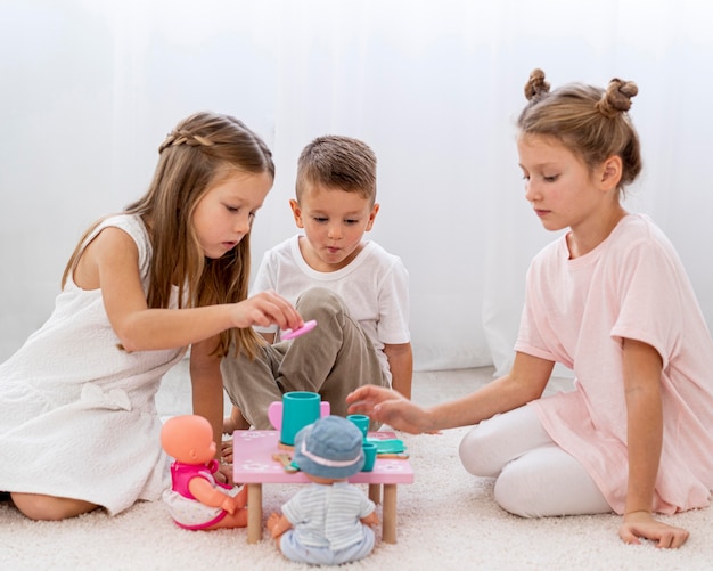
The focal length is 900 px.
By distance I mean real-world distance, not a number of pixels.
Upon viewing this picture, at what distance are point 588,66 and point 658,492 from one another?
1.37 m

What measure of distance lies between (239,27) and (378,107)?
41 cm

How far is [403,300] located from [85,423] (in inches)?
27.5

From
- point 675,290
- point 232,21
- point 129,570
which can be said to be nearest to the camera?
point 129,570

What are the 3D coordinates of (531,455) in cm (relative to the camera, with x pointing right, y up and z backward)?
(26, -26, -135)

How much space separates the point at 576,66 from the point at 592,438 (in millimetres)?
1300

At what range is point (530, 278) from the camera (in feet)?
4.79

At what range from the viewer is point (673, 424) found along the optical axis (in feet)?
4.38

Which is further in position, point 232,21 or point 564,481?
point 232,21

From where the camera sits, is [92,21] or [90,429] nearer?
[90,429]

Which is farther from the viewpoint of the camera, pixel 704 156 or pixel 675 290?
pixel 704 156

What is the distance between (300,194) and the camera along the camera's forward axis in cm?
172

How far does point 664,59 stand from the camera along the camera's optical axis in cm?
236

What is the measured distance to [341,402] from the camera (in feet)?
5.38

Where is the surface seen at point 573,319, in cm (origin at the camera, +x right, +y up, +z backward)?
(34, -5, -139)

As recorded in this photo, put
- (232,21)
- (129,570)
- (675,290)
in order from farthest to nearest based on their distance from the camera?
(232,21)
(675,290)
(129,570)

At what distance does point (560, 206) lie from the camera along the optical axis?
1.31 metres

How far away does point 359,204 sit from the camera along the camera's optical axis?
1664mm

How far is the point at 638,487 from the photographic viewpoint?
1.22m

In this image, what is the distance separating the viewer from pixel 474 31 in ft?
7.75

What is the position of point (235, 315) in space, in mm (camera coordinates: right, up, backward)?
(-166, -41, -1229)

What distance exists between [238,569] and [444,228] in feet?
4.84

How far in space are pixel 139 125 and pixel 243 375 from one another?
99 cm
